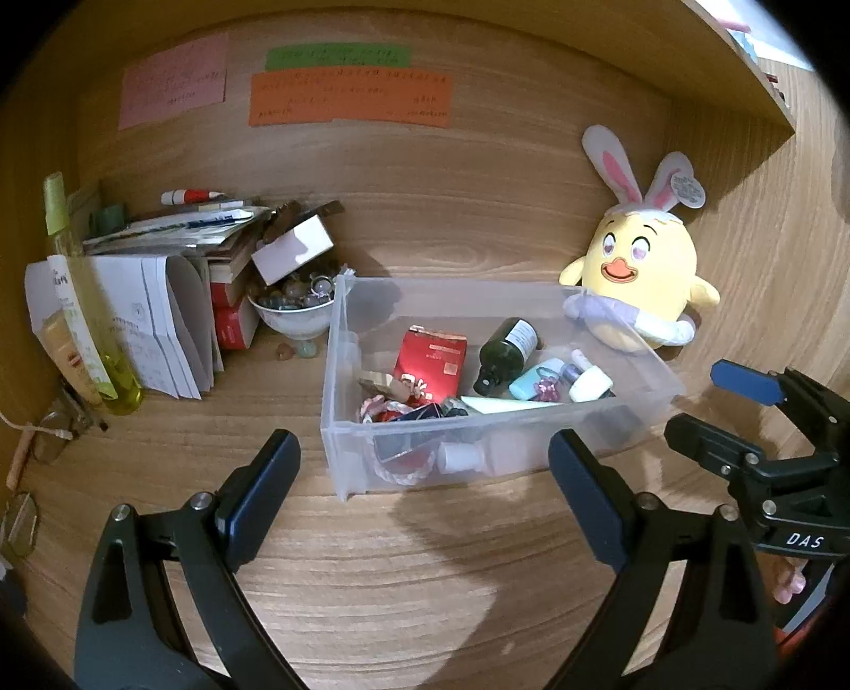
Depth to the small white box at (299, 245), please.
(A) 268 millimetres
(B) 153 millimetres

A

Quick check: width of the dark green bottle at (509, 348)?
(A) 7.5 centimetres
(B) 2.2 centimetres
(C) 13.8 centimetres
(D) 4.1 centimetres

D

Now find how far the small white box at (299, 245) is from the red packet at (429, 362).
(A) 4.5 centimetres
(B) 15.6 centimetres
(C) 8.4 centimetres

B

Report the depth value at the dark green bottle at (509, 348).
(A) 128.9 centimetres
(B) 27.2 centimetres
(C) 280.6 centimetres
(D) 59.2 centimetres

B

